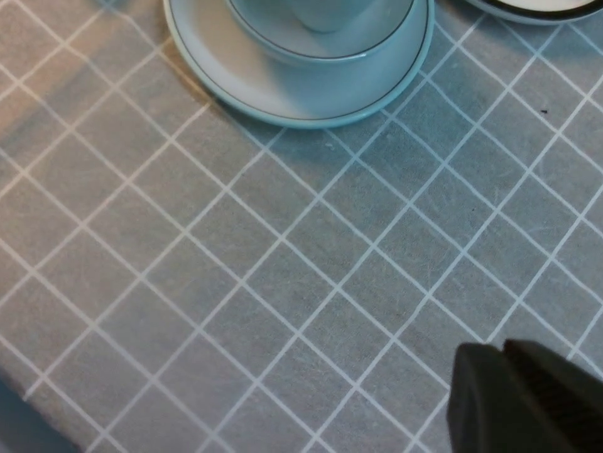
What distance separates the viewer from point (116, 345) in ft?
1.105

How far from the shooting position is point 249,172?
1.227ft

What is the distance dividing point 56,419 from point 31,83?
0.207 m

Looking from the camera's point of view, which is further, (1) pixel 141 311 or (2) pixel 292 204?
(2) pixel 292 204

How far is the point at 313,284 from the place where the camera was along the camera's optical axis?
36.5 cm

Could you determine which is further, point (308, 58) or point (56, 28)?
point (56, 28)

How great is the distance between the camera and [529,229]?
1.307 ft

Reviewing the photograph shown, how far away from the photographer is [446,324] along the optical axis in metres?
0.374

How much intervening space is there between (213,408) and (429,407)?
0.445 feet

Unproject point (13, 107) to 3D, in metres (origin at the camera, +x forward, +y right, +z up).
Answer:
(0.357, -0.181, 0.075)

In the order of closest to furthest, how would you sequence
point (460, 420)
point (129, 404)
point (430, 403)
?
point (460, 420), point (129, 404), point (430, 403)

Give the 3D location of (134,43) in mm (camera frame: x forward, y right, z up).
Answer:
(379, -110, 121)

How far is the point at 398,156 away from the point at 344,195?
0.158ft

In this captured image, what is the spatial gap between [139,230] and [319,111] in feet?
0.453

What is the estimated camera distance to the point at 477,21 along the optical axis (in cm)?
42.8

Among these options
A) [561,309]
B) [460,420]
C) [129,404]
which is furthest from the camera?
[561,309]

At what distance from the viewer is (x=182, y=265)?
35.4cm

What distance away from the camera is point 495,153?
407 millimetres

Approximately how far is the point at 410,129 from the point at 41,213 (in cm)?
24.7

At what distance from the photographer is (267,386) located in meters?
0.347

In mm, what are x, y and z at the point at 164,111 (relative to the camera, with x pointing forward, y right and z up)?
(373, -90, 75)

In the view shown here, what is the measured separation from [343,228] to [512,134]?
144mm
